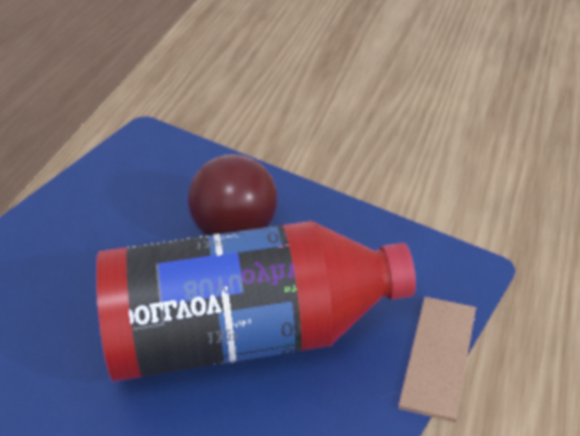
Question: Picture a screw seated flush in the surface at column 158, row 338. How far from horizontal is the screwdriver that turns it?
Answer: Approximately 21 degrees

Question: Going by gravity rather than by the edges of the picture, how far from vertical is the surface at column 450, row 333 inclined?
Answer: Approximately 90 degrees

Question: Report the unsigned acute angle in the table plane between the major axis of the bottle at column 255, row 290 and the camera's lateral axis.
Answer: Approximately 10 degrees

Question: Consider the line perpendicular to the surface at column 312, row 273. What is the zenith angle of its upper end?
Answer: Approximately 34 degrees

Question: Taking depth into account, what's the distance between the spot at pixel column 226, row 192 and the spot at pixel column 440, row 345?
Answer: Approximately 0.15 m

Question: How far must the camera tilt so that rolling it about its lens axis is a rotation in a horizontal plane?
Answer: Approximately 47 degrees

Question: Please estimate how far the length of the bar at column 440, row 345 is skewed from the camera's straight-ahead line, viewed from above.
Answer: Approximately 19 degrees

